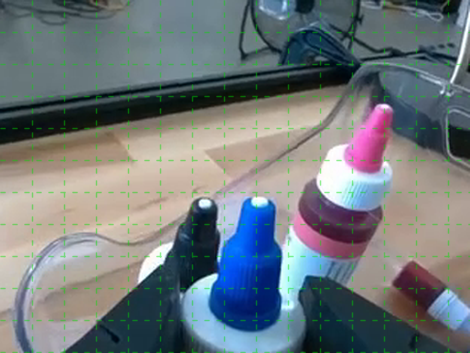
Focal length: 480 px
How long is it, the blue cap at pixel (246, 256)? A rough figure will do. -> 1 inch
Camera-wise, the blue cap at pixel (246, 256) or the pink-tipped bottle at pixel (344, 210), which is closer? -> the blue cap
